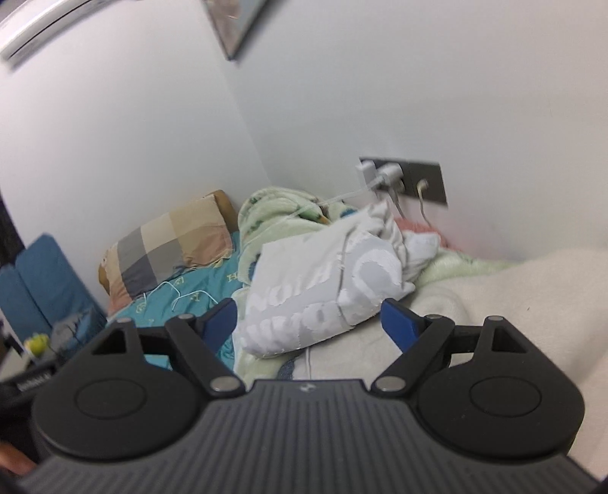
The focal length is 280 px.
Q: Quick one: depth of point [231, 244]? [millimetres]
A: 1158 mm.
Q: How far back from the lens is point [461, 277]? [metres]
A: 0.258 m.
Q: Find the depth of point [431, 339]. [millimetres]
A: 75 mm.
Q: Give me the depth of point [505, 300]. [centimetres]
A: 19.8 cm.
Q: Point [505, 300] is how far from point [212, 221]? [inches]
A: 48.0 in.
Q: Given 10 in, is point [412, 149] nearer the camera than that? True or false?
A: False.
